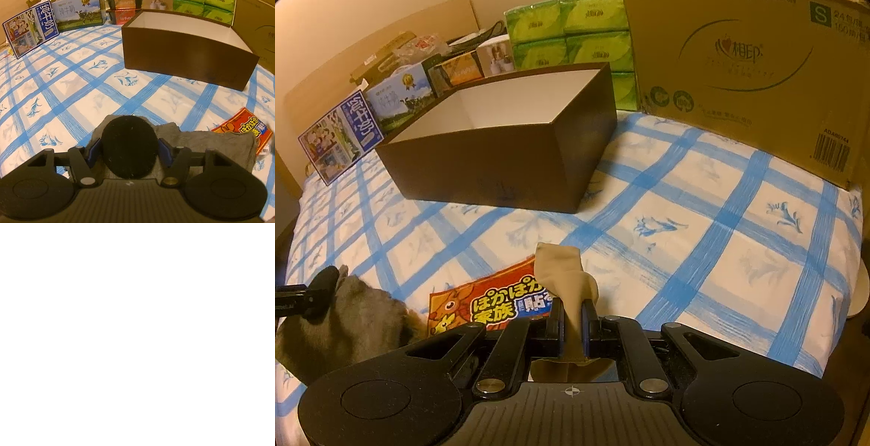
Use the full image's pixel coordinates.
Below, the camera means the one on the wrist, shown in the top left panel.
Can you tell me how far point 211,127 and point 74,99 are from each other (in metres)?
0.299

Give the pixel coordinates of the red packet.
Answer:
(244, 130)

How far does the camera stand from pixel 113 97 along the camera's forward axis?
30.3 centimetres

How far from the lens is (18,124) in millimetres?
254

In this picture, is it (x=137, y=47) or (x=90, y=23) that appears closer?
(x=137, y=47)

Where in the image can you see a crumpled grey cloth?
(209, 143)

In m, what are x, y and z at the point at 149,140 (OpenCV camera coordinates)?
(0.012, 0.029, 0.142)

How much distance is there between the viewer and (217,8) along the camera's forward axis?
385 millimetres

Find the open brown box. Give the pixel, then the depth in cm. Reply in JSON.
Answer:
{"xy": [187, 61], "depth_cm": 30.3}

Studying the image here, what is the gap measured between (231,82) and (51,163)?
391 millimetres

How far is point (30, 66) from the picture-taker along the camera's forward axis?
1.365ft

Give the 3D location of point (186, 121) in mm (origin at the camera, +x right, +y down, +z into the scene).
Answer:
(96, 19, 262)

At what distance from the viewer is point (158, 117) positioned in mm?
269

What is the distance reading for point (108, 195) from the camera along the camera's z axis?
51mm

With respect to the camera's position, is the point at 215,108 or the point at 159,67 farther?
the point at 159,67

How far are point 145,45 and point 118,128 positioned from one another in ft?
0.757

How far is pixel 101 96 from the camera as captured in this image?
30.4cm

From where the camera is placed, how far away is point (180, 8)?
17.53 inches

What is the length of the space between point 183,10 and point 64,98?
549 mm

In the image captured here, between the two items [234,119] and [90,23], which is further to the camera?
[90,23]
